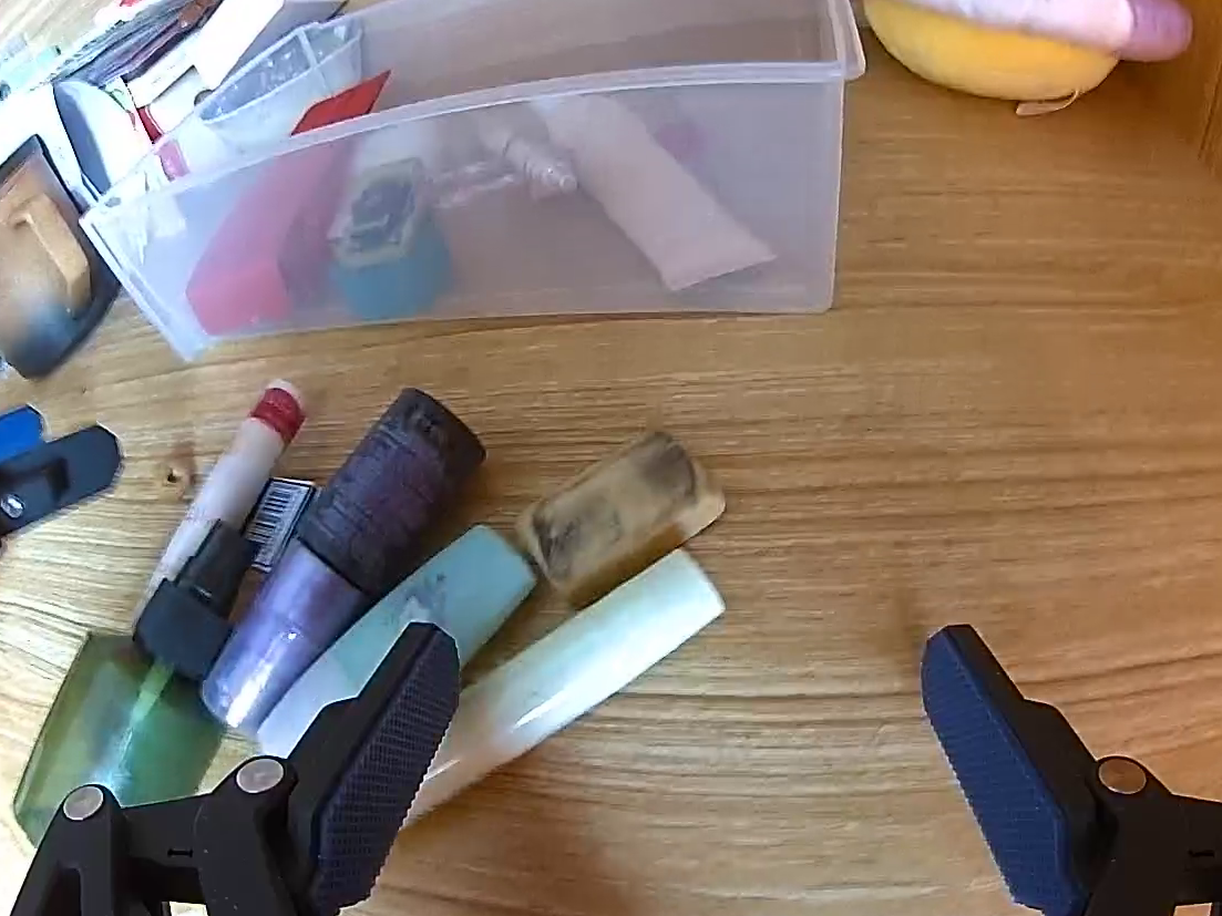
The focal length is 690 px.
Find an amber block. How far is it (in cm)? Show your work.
Pixel: (623, 516)
Endpoints: (536, 569), (701, 464)
Apparent size = √((701 - 536)² + (569 - 464)²) = 196 px
True size ≈ 4.0 cm
Distance = focal length × true size / apparent size = 690 × 4.0 / 196 = 14.1 cm
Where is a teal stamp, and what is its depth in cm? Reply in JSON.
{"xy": [390, 245], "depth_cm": 17.5}
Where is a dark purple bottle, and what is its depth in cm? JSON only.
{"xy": [368, 533], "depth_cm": 13.3}
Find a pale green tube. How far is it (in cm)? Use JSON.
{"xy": [578, 677], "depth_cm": 11.8}
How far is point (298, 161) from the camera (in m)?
0.147
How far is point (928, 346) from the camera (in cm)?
16.9
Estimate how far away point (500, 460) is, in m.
0.167
